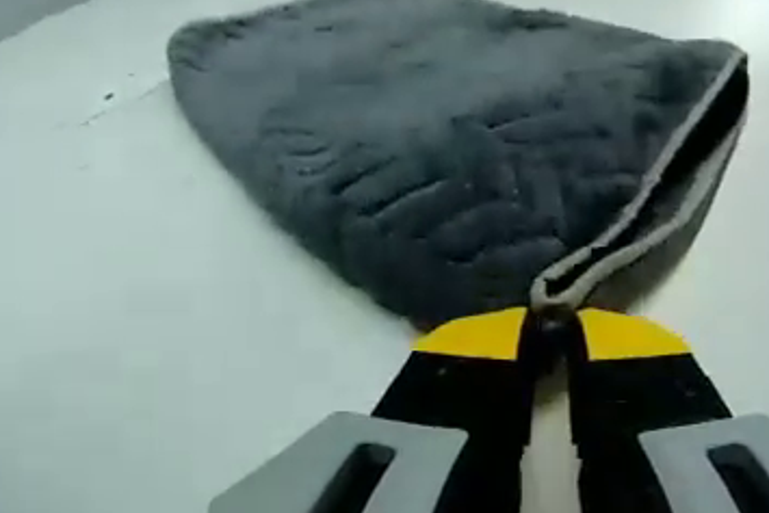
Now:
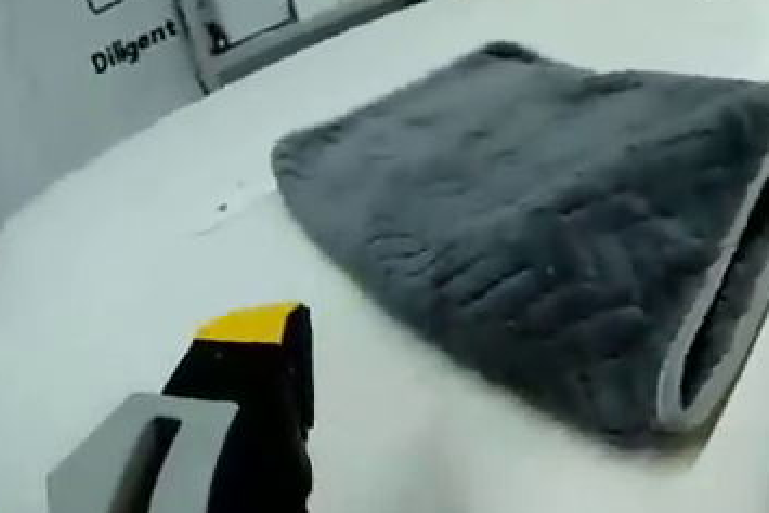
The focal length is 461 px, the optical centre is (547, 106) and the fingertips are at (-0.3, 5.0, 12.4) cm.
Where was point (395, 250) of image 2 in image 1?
[292, 147]
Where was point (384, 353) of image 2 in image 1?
[269, 264]
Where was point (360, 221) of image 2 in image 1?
[256, 116]
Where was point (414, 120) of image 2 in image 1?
[326, 26]
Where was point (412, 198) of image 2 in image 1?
[317, 95]
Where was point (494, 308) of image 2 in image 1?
[401, 221]
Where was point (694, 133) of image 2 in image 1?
[625, 68]
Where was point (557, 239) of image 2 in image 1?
[478, 150]
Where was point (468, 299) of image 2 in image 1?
[372, 208]
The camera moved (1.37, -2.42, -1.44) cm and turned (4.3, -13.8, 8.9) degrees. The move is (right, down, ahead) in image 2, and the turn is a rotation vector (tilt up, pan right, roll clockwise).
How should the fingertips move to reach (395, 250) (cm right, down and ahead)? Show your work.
Match in image 1: (292, 147)
Lens distortion: too large to triangulate
Estimated depth ≈ 20.4 cm
Right of the camera ≈ -7.3 cm
Down from the camera ≈ 6.8 cm
From the fingertips = (right, down, depth) - fingertips = (-7.3, 6.8, 20.4) - (-0.3, 5.0, 12.4) = (-7.0, 1.8, 8.0) cm
Would closing now pinch that exact spot? no
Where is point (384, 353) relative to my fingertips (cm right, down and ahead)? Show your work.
Match in image 1: (269, 264)
Lens distortion: too large to triangulate
Estimated depth ≈ 16.7 cm
Right of the camera ≈ -6.9 cm
Down from the camera ≈ 10.5 cm
From the fingertips = (right, down, depth) - fingertips = (-6.9, 10.5, 16.7) - (-0.3, 5.0, 12.4) = (-6.6, 5.5, 4.3) cm
Would closing now pinch that exact spot? no
